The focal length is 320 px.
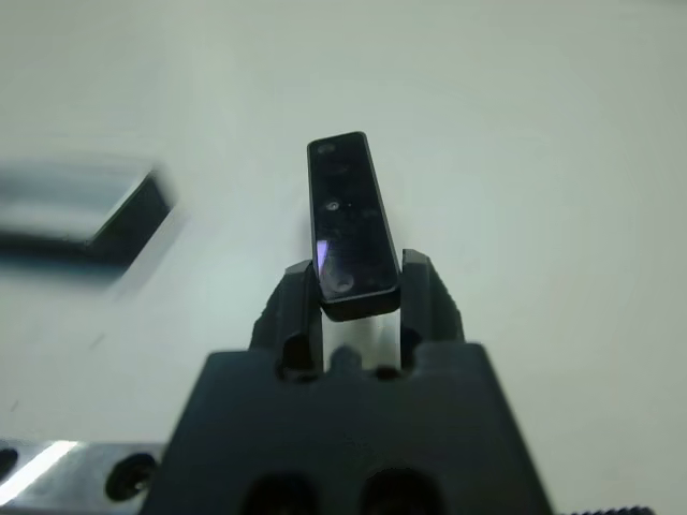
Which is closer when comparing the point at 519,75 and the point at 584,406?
the point at 584,406

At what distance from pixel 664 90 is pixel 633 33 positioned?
18.0cm

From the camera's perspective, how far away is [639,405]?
0.397ft

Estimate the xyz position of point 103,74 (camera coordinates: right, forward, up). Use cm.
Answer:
(-25.3, 31.4, 20.3)

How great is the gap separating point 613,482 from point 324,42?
43.1 centimetres

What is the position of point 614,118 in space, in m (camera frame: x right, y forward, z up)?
(0.212, 0.255, 0.128)

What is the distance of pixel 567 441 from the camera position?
0.114 meters

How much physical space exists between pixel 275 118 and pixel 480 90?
0.181 meters

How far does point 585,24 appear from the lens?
401 millimetres

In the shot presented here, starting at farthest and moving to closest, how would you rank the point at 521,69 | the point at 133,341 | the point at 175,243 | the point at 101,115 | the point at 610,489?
the point at 521,69 → the point at 101,115 → the point at 175,243 → the point at 133,341 → the point at 610,489

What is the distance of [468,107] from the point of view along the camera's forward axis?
10.35 inches

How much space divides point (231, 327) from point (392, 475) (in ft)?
0.381

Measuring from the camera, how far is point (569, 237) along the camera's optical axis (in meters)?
0.175

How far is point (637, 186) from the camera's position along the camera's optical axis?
0.202 m

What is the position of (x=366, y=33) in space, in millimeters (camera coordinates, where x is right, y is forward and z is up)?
(14, 371, 283)

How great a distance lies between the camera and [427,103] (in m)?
0.267

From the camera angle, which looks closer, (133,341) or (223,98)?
(133,341)

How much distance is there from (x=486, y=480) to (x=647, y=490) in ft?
0.368

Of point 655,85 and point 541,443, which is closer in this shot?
point 541,443

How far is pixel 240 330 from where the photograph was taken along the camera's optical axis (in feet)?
0.466

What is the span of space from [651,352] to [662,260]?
6.3 centimetres

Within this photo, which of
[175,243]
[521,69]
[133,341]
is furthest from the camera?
[521,69]

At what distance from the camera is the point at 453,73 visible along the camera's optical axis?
0.999ft
